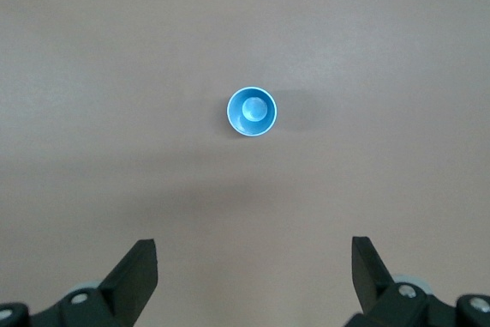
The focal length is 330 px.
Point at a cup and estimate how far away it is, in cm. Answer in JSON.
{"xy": [251, 112], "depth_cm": 62.7}
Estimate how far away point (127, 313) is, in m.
0.12
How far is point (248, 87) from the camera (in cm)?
58.3
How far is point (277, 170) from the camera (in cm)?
63.8
